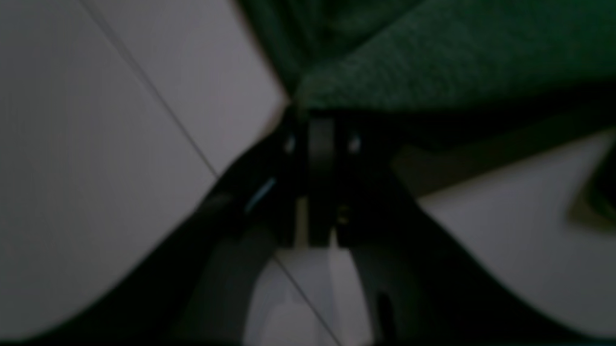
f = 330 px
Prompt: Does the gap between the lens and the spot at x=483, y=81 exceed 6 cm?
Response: yes

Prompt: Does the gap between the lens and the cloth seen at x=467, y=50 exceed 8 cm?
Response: yes

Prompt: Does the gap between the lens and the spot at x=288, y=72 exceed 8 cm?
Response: yes

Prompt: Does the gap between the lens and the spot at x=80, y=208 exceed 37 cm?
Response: no

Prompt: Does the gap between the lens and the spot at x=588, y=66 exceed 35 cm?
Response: no

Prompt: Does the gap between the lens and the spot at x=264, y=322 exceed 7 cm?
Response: yes

